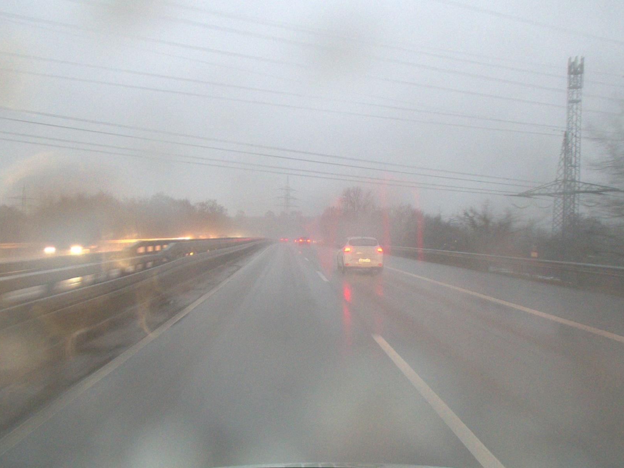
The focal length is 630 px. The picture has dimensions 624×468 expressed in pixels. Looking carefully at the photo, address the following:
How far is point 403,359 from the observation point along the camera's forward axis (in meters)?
7.88

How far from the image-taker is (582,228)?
90.8 feet

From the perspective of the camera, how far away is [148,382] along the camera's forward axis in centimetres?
657

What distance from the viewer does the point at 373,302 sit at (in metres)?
25.1

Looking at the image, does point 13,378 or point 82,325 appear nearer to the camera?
point 13,378

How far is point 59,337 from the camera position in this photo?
8.34 m

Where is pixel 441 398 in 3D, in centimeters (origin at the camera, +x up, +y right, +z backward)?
(-152, 125, -614)

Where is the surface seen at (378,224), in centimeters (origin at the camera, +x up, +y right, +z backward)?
(36, 263, -2516)

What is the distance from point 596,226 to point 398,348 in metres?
22.0

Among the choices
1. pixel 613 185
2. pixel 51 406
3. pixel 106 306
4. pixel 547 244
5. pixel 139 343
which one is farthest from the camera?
pixel 613 185

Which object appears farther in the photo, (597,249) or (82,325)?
(597,249)

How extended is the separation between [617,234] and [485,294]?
1696 centimetres

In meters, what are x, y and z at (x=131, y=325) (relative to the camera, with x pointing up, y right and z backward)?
(-1.46, -3.02, -10.49)

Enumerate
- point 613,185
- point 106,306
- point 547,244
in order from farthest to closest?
point 613,185, point 547,244, point 106,306

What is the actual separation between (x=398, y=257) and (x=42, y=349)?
18757 millimetres

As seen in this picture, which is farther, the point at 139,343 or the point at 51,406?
the point at 139,343

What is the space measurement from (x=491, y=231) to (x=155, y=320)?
2964cm

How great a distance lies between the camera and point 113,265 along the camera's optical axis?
52.6 ft

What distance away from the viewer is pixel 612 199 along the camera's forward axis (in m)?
26.6

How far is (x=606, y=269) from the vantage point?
1946 cm

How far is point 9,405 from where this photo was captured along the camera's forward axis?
558cm

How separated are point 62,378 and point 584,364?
6.05m

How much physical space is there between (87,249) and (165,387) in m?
27.2
